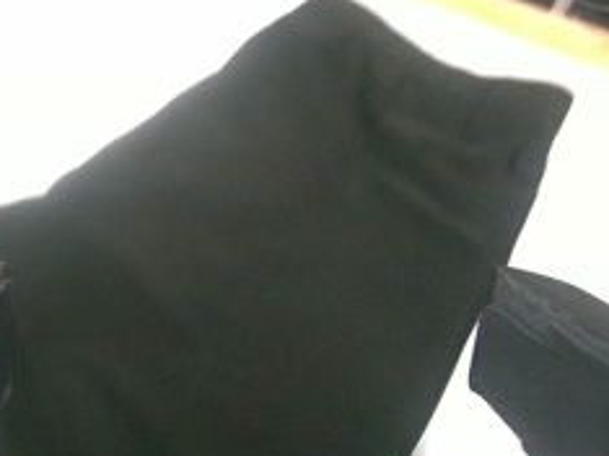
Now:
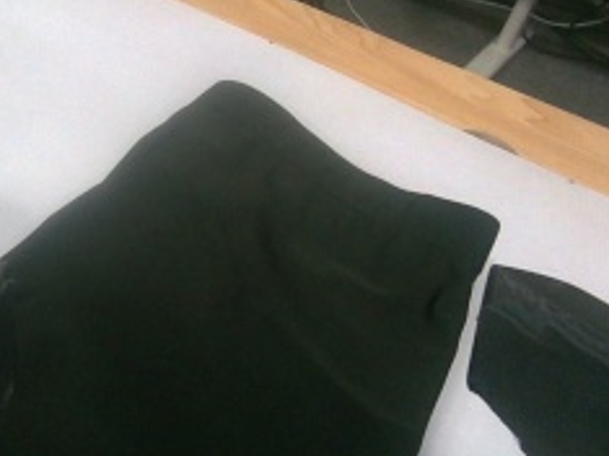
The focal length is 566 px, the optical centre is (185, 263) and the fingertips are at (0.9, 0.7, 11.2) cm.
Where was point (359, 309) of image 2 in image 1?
[450, 165]
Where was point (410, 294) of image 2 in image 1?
[494, 153]
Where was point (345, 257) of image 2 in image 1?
[435, 127]
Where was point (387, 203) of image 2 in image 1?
[469, 86]
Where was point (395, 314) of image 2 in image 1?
[483, 169]
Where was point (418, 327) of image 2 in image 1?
[503, 178]
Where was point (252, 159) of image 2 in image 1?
[347, 54]
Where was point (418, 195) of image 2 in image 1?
[497, 79]
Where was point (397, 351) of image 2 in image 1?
[485, 194]
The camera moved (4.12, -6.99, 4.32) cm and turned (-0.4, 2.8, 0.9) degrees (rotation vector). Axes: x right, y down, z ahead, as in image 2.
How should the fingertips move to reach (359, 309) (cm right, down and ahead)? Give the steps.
In image 1: (450, 165)
Lens distortion: small
With the camera's turn undone = (450, 165) rotated by (0.4, -2.8, -0.9) degrees = (416, 159)
Parallax in y = 159 - 309 = -150 px
Pixels from centre = 159 - 263 = -104 px
Depth = (focal length * move down - pixels from centre * move ahead) / parallax = (566 * (-6.99) - (-104) * 4.32) / (-150) = (-3956.34 - (-449.28)) / (-150) = -3507.06 / (-150) = 23.4 cm
Right of the camera = (x - centre x) * depth / focal length = (359 - 185) * 23.4 / 566 = 7.2 cm
Down from the camera = (y - centre y) * depth / focal length = (309 - 263) * 23.4 / 566 = 1.9 cm
From the fingertips = (right, down, depth) - fingertips = (7.2, 1.9, 23.4) - (0.9, 0.7, 11.2) = (6.3, 1.2, 12.2) cm
Between the fingers? no
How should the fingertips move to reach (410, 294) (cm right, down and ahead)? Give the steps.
In image 1: (494, 153)
Lens distortion: small
With the camera's turn undone = (494, 153) rotated by (0.4, -2.8, -0.9) degrees = (458, 147)
Parallax in y = 147 - 294 = -147 px
Pixels from centre = 147 - 263 = -116 px
Depth = (focal length * move down - pixels from centre * move ahead) / parallax = (566 * (-6.99) - (-116) * 4.32) / (-147) = (-3956.34 - (-501.12)) / (-147) = -3455.22 / (-147) = 23.5 cm
Right of the camera = (x - centre x) * depth / focal length = (410 - 185) * 23.5 / 566 = 9.3 cm
Down from the camera = (y - centre y) * depth / focal length = (294 - 263) * 23.5 / 566 = 1.3 cm
From the fingertips = (right, down, depth) - fingertips = (9.3, 1.3, 23.5) - (0.9, 0.7, 11.2) = (8.4, 0.6, 12.3) cm
Between the fingers? no
